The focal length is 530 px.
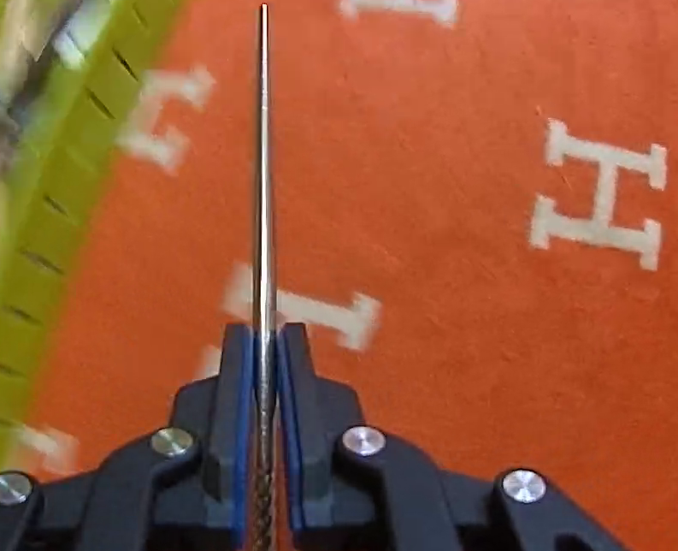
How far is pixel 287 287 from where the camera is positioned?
16.7cm

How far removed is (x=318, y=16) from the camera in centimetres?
18.9

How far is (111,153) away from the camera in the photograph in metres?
0.186

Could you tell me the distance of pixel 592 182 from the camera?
0.157 m

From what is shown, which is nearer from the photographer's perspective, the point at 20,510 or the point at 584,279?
the point at 20,510

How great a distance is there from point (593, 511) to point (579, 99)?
135 mm

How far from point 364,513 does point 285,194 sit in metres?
0.121

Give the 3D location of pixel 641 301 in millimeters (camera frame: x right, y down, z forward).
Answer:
(96, 11, 146)

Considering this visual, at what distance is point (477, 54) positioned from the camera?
6.84 inches

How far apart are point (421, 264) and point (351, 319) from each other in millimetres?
27

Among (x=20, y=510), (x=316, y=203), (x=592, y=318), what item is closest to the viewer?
(x=20, y=510)

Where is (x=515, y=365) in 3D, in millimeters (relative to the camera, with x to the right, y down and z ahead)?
(53, 28, 150)

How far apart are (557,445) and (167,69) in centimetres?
20.0

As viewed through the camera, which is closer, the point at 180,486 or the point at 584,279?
the point at 180,486

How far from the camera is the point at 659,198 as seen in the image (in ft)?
0.497

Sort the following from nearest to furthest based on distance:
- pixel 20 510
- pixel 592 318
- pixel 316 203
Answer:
pixel 20 510
pixel 592 318
pixel 316 203

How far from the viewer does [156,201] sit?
18.2cm

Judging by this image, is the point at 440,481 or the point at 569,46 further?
the point at 569,46

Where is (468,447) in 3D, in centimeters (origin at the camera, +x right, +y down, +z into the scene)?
(3.9, 5.1, 14.7)

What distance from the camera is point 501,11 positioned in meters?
0.176

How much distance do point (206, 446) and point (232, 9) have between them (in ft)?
0.601

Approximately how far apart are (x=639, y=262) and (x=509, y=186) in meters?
0.051

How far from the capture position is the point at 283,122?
0.181m
